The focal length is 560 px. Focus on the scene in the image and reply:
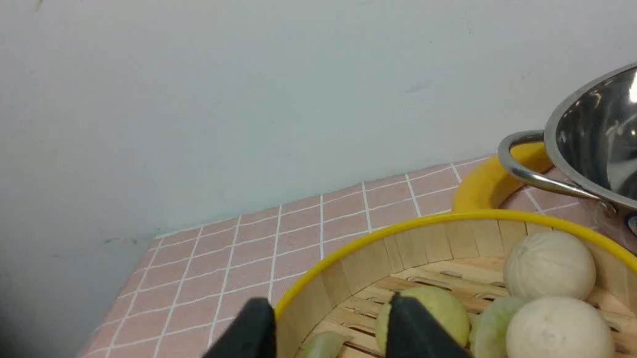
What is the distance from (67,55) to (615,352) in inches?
20.21

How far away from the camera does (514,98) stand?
550 mm

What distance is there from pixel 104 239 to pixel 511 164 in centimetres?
45.9

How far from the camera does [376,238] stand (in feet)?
1.353

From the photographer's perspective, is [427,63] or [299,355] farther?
[427,63]

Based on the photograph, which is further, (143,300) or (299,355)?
(143,300)

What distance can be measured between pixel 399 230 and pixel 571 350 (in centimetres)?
16.7

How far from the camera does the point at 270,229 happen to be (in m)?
0.564

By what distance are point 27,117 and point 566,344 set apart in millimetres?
536

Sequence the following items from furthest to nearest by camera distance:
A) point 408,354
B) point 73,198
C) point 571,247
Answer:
1. point 73,198
2. point 571,247
3. point 408,354

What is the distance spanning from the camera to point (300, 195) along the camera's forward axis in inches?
23.95

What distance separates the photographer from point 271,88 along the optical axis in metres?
0.551

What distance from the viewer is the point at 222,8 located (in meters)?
0.517

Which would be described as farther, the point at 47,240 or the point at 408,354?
the point at 47,240

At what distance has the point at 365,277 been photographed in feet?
1.370

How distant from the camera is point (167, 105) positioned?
0.562 meters

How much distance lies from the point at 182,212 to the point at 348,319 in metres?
0.295

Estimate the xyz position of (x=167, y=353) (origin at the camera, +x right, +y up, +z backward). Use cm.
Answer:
(-11.8, -13.7, -43.4)

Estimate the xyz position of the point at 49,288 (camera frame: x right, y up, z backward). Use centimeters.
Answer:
(-32.8, -13.4, -68.0)

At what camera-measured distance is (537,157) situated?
1.531 ft

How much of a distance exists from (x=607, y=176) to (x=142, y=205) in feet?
1.515

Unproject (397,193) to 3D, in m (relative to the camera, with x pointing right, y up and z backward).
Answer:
(0.079, -0.015, -0.555)

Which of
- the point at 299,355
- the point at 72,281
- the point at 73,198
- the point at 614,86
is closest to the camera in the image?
the point at 299,355
